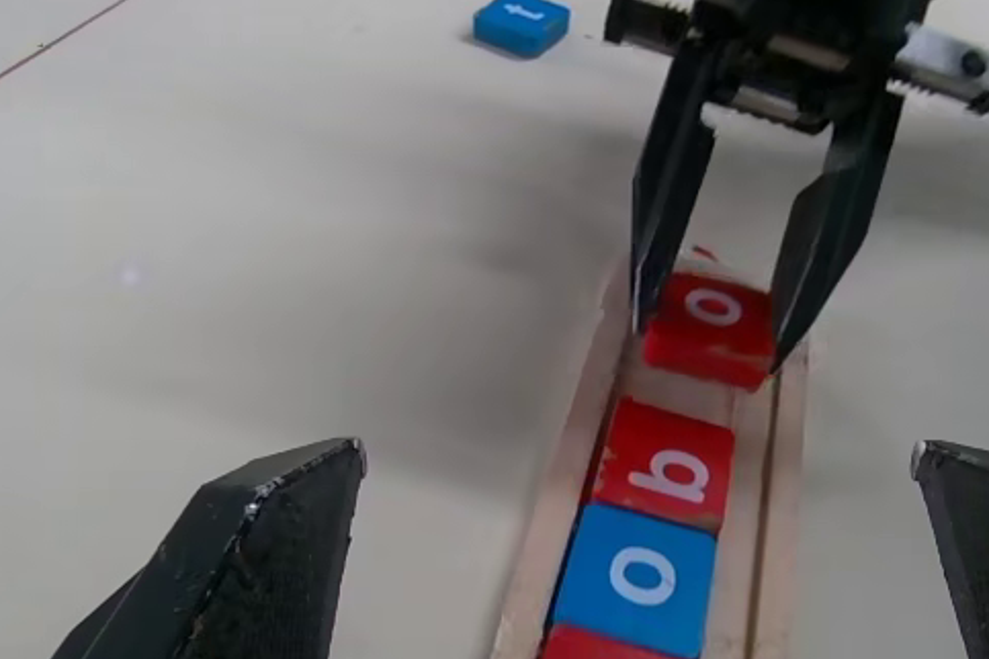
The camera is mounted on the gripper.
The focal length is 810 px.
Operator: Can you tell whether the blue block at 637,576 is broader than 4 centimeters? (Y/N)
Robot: N
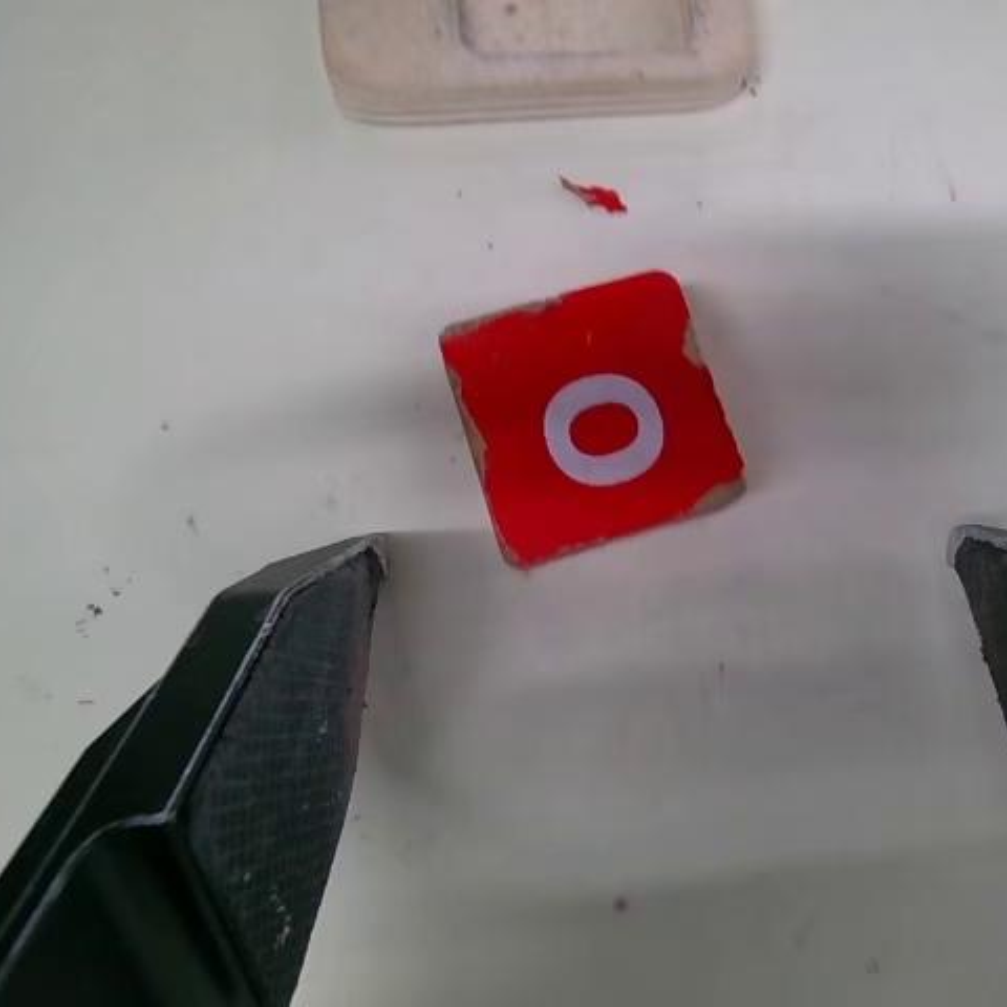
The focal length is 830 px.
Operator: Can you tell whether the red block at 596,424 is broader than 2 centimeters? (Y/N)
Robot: Y
